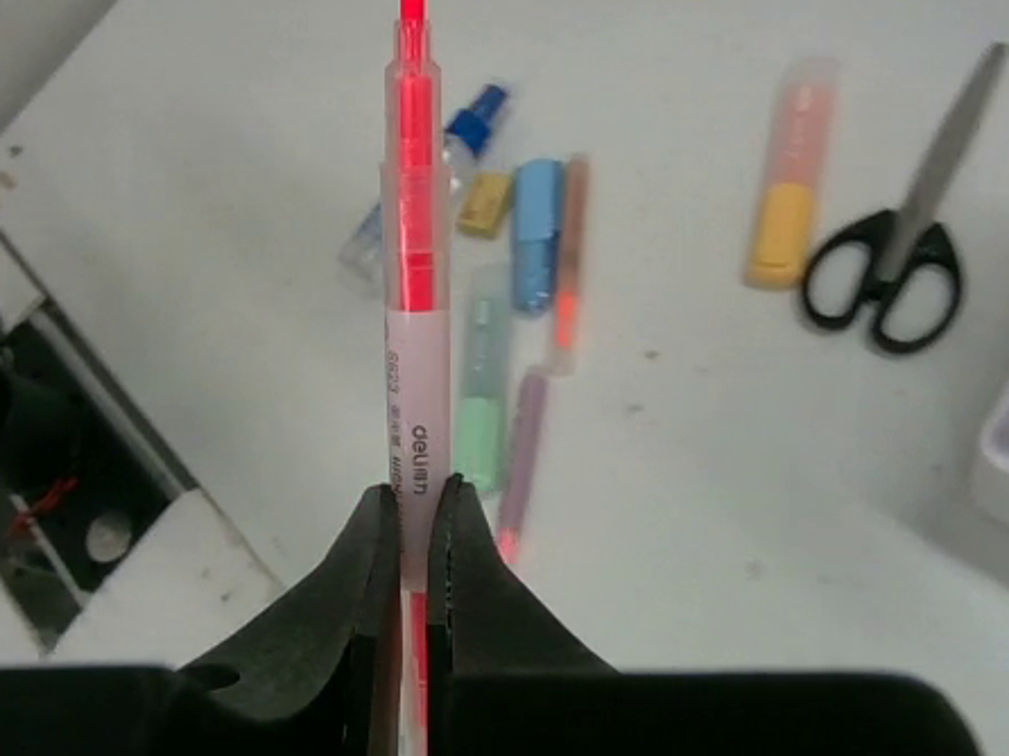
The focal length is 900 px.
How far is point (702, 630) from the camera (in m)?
0.37
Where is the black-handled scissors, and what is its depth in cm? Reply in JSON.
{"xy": [903, 245], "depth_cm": 38.2}
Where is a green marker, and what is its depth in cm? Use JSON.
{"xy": [487, 327], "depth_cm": 44.5}
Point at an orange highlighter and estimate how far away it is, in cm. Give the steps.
Position in the image: (808, 87)
Endpoints: (767, 167), (820, 177)
Apparent size = sqrt((820 - 767)**2 + (177 - 167)**2) = 54 px
True size ~ 2.5 cm
Distance from the camera = focal length * true size / apparent size = 900 * 2.5 / 54 = 41.7 cm
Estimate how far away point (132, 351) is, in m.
0.55
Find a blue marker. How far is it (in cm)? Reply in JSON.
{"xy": [537, 179], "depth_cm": 45.9}
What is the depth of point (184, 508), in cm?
49.1
